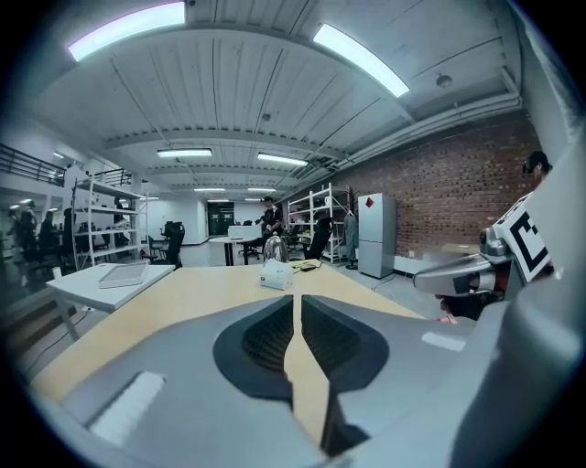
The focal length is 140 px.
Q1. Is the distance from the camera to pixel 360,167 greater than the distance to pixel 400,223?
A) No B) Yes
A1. B)

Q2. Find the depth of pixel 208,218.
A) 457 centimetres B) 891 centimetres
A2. A)

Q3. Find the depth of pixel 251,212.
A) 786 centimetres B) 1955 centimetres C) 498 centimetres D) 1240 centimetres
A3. C)

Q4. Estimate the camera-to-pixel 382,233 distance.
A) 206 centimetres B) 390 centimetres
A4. A)

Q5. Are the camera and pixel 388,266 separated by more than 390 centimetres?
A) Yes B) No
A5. B)

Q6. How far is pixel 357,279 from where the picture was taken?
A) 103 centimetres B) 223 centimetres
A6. B)

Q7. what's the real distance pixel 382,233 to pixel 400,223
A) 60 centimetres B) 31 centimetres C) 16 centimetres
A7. A)

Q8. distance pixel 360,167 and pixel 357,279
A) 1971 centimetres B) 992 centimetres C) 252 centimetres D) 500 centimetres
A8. C)

